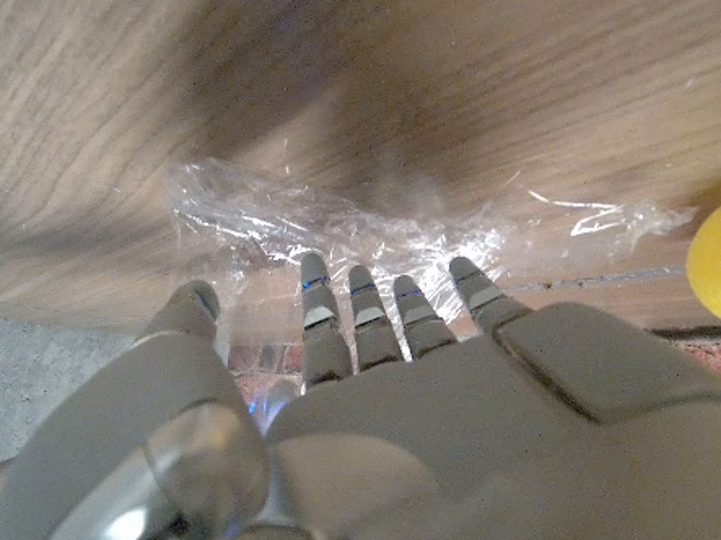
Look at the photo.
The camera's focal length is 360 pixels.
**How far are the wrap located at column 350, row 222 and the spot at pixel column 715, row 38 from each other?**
12.4 cm

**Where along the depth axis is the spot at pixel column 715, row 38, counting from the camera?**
10.2 cm

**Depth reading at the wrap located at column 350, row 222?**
17.6 cm

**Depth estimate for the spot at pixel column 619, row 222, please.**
19.5 cm

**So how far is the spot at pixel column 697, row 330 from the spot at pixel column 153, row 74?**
59.8 cm

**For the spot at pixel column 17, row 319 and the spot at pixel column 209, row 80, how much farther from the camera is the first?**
50.7 cm

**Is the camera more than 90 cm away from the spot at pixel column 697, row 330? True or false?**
false

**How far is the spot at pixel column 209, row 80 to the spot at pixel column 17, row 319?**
79.8 cm

